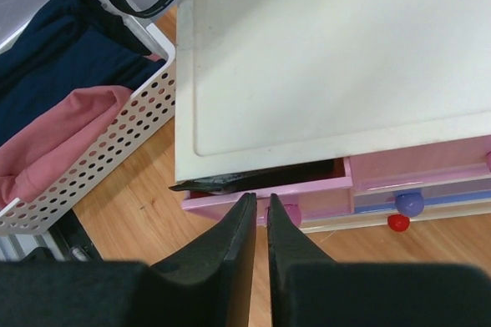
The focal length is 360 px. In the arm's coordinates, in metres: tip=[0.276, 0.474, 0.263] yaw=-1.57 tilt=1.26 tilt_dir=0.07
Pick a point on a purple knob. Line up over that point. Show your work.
Purple knob: at (408, 202)
Spot straight below the gripper: (259, 201)
Offset right in the image ≈ 0.075 m
Offset up in the image ≈ 0.023 m
Image right, in the arm's axes = (cos(yaw), sin(yaw)) = (cos(-1.57), sin(-1.57)) = (0.001, -1.000)
Image up, in the arm's axes = (-sin(yaw), cos(yaw)) = (1.000, 0.001)
Move = offset right × image right + offset up × image up = 0.075 × (0.001, -1.000) + 0.023 × (1.000, 0.001) = (0.023, -0.075) m
Goal = tip + move = (0.276, 0.474) + (0.023, -0.075) = (0.299, 0.399) m
Length of the move = √(0.023² + (-0.075)²) = 0.078 m
Lined up before the move (within 0.02 m)? 0.078 ≥ 0.02, so no
